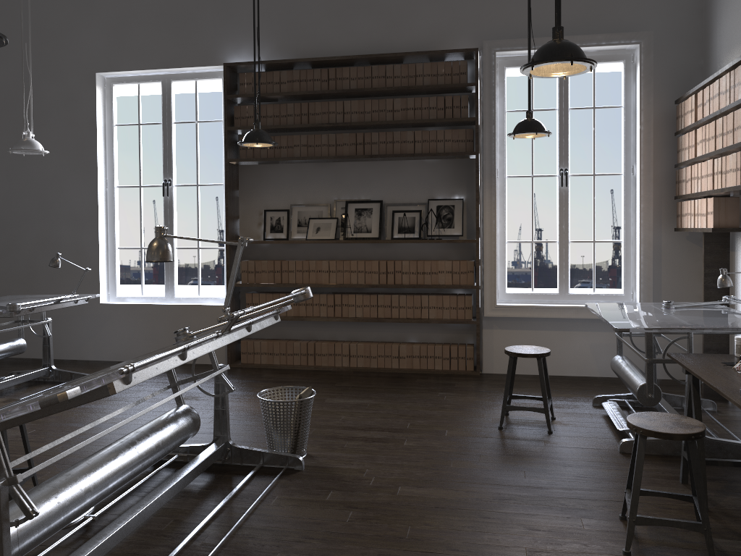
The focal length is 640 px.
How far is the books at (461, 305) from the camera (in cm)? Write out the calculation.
Opposite edges: (461, 294), (461, 319)
Physical size ≈ 24.0 cm
Size in the image = 319 − 294 = 25 px
Depth = focal length × physical size ÷ size in the image = 640 × 24.0 ÷ 25 = 614.4 cm
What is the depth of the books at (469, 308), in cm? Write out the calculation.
Opposite edges: (468, 294), (468, 319)
Physical size ≈ 24.5 cm
Size in the image = 319 − 294 = 25 px
Depth = focal length × physical size ÷ size in the image = 640 × 24.5 ÷ 25 = 627.2 cm
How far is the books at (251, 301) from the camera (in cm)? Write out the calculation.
Opposite edges: (247, 292), (247, 308)
Physical size ≈ 16.2 cm
Size in the image = 308 − 292 = 16 px
Depth = focal length × physical size ÷ size in the image = 640 × 16.2 ÷ 16 = 648.0 cm
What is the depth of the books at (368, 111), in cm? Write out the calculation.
Opposite edges: (367, 99), (367, 122)
Physical size ≈ 22.0 cm
Size in the image = 122 − 99 = 23 px
Depth = focal length × physical size ÷ size in the image = 640 × 22.0 ÷ 23 = 612.2 cm
